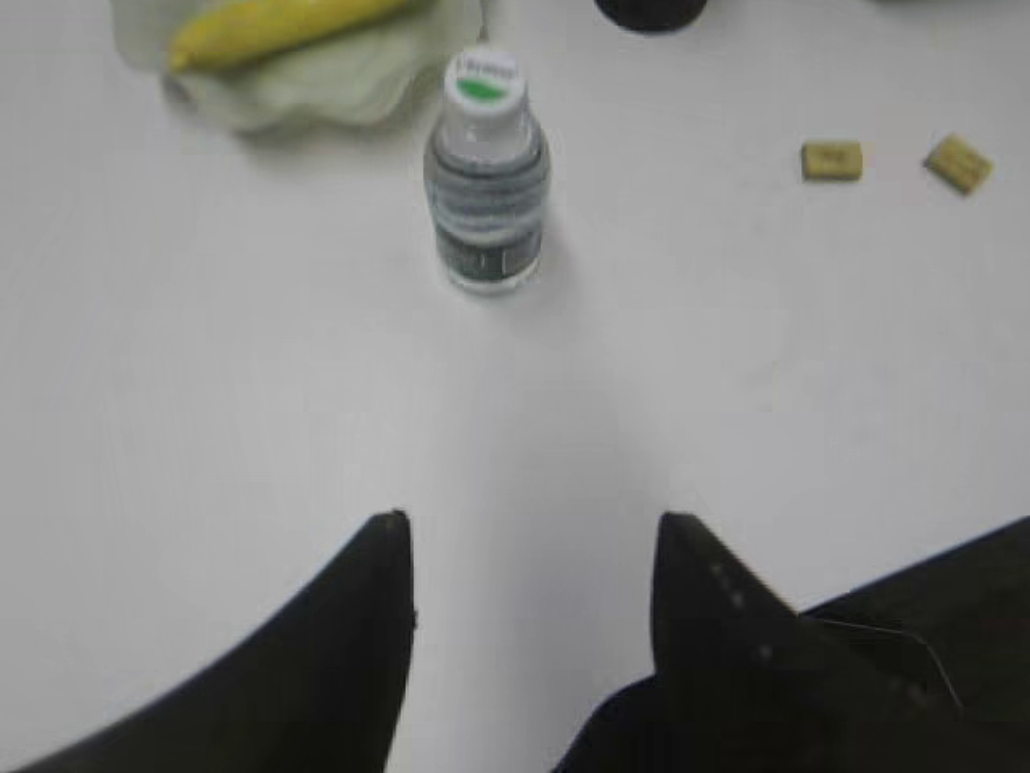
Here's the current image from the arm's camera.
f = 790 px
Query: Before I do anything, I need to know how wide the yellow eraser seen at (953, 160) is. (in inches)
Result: Best guess: 1.3 in.
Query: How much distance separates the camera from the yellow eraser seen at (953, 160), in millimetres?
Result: 479 mm from the camera.
